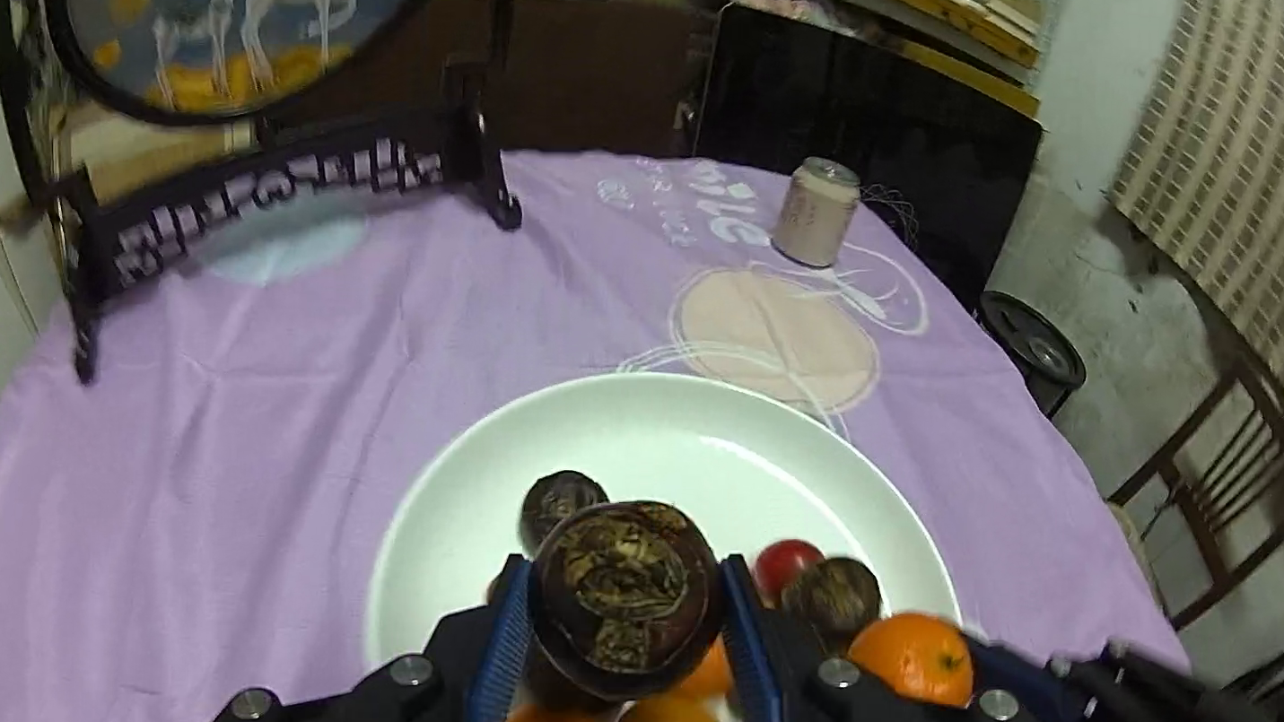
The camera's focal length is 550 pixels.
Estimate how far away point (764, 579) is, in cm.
22.6
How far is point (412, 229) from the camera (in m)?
0.418
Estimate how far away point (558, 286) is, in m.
0.387
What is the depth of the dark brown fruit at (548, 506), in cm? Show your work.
Actual size ≈ 3.7 cm
Edges: (520, 528), (589, 478)
Size in the image = sqrt((589 - 520)^2 + (528 - 478)^2) = 85 px
Distance = focal length * actual size / size in the image = 550 * 3.7 / 85 = 23.9 cm
